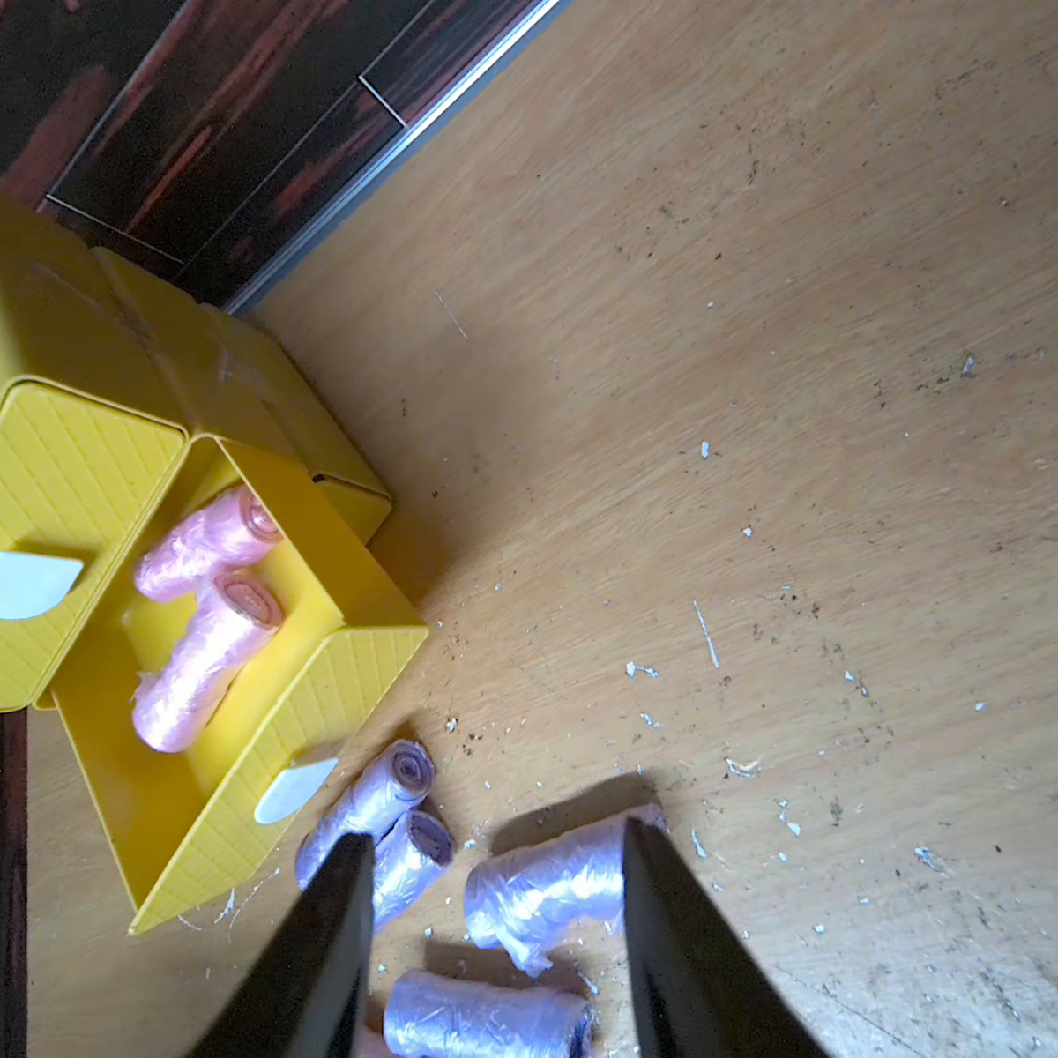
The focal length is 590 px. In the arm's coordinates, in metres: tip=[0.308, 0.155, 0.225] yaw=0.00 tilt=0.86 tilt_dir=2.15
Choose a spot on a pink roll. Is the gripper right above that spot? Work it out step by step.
Pink roll: at (234, 626)
Spot straight below the gripper: (741, 739)
Error right in the picture: about -0.224 m
Error up in the picture: about 0.048 m
Picture right, in the arm's axes = (cos(yaw), sin(yaw)) = (cos(0.00), sin(0.00)) = (1.000, 0.000)
Picture up, in the arm's axes = (-sin(yaw), cos(yaw)) = (0.000, 1.000)
Move = error right * picture right + error up * picture up = -0.224 * (1.000, 0.000) + 0.048 * (0.000, 1.000) = (-0.224, 0.048) m
Goal = tip + move = (0.308, 0.155) + (-0.224, 0.048) = (0.084, 0.203) m
Length of the move = sqrt((-0.224)^2 + 0.048^2) = 0.229 m
Lined up (within 0.02 m)? 0.229 >= 0.02, so no
